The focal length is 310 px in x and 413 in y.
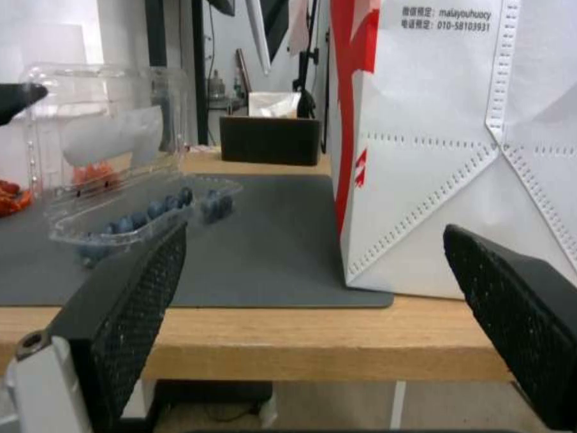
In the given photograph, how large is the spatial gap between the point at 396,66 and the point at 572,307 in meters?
0.15

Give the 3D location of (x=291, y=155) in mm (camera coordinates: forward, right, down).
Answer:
(685, 5, -99)

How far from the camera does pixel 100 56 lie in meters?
0.78

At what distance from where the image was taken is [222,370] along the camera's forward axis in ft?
0.68

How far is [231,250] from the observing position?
322mm

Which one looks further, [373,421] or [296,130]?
[373,421]

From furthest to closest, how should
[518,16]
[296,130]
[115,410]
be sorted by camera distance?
1. [296,130]
2. [518,16]
3. [115,410]

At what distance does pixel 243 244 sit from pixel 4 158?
384 mm

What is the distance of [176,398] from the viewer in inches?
46.71

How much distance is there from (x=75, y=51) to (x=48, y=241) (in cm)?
58.9

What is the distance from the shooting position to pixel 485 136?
19.2 cm

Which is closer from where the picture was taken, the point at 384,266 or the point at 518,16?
the point at 518,16

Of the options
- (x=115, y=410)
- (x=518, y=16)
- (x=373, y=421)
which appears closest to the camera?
(x=115, y=410)

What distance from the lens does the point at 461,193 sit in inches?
7.97

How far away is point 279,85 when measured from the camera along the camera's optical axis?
2657mm

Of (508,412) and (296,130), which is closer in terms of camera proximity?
(296,130)

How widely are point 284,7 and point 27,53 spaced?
2.952ft

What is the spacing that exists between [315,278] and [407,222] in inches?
3.60

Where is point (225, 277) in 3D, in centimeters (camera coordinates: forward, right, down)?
(27.6, -5.6, 4.0)

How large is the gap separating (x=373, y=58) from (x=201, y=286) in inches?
7.32

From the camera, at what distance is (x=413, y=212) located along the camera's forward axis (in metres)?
0.22

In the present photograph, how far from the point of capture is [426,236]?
220mm

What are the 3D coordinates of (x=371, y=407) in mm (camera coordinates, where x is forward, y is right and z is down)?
(1195, 319, 553)
